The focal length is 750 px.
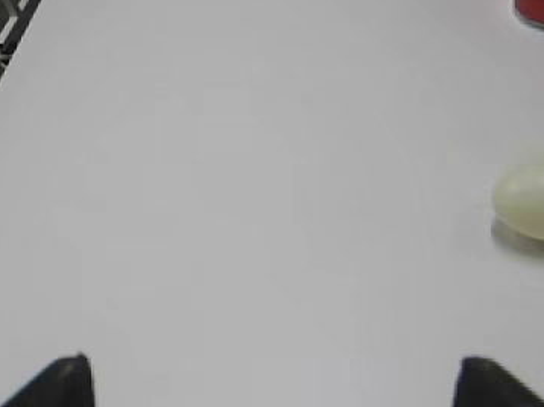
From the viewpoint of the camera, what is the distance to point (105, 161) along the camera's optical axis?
456mm

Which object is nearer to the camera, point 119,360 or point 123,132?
point 119,360

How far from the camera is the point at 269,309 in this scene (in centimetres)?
38.1

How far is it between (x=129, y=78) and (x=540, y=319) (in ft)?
0.99

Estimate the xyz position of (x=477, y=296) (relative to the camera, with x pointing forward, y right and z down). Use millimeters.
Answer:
(378, 103, 47)

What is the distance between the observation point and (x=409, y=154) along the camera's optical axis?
44.0 centimetres

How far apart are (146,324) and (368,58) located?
0.772ft

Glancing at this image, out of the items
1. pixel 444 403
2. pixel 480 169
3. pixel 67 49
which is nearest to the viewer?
pixel 444 403

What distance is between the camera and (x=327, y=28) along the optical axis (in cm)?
52.4

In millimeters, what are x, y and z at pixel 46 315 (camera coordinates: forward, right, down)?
(388, -118, 58)

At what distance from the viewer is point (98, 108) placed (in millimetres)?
488

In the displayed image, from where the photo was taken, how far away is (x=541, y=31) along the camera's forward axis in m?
0.50

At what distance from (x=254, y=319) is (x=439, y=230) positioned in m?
0.11

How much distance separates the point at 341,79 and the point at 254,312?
182 millimetres

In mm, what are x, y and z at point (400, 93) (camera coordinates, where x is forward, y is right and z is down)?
(475, 81, -69)

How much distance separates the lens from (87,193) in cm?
44.0

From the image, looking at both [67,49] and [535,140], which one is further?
[67,49]

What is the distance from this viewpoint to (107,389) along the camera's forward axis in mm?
359

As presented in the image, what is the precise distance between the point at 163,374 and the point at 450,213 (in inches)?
6.94

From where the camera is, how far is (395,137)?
0.45m

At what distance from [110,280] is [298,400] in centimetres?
12.2

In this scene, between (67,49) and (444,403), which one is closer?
(444,403)

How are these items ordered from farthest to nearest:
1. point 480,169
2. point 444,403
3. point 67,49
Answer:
1. point 67,49
2. point 480,169
3. point 444,403
